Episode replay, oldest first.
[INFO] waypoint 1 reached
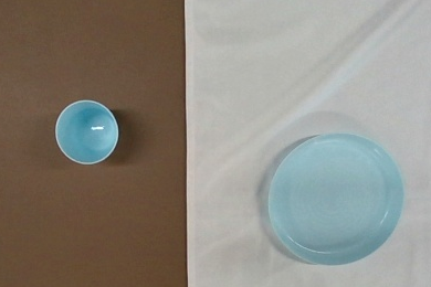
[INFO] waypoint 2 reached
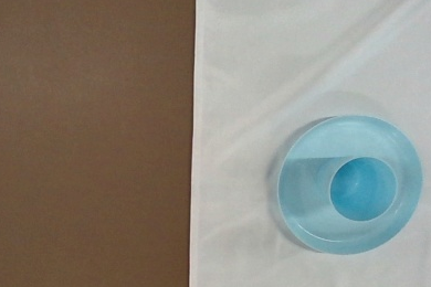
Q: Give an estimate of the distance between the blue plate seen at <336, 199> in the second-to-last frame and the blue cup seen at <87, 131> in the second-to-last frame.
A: about 35.6 centimeters
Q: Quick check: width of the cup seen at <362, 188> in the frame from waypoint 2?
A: about 8.0 centimeters
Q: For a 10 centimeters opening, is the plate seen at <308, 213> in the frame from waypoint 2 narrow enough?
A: no
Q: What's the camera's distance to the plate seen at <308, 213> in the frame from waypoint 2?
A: about 57.1 centimeters
